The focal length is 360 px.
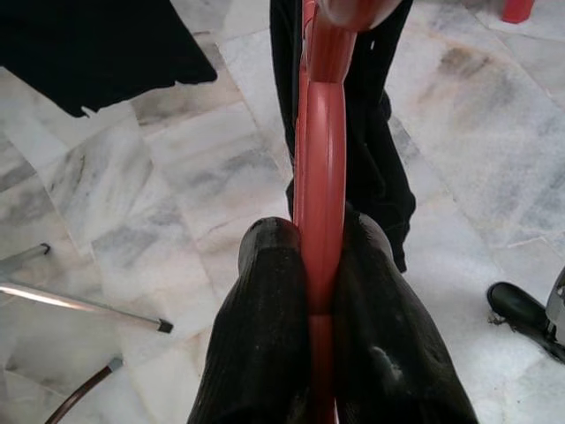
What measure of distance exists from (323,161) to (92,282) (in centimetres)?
102.5

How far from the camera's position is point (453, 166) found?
83.4 cm

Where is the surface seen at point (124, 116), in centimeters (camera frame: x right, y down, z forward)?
(-48.6, -29.2, 107.1)

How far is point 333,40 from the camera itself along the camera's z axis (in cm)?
6.9

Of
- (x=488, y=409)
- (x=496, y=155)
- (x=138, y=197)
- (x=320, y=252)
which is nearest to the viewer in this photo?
(x=320, y=252)

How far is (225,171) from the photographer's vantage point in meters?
0.946

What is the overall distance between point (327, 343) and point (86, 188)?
3.697 feet

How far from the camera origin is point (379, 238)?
0.078 meters

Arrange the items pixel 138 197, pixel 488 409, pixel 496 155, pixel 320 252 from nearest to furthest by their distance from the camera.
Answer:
pixel 320 252
pixel 488 409
pixel 496 155
pixel 138 197

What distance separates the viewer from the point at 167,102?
3.446ft

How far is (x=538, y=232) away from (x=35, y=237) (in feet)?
4.192

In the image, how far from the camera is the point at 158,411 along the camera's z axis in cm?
81.4

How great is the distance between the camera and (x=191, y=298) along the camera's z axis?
87.1 cm

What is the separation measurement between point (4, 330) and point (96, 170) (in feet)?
1.594

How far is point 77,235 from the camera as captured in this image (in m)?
0.988

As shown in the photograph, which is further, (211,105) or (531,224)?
(211,105)

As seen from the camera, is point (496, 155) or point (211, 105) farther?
point (211, 105)

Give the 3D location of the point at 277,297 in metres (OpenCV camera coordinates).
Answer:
(-0.001, 0.014, 0.061)

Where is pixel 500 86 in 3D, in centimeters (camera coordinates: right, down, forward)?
(52.7, -31.2, 87.1)

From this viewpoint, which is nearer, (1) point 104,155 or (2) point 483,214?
(2) point 483,214

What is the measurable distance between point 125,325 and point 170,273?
0.166 m

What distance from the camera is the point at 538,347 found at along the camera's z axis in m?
0.690

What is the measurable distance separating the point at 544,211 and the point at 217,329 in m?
0.900
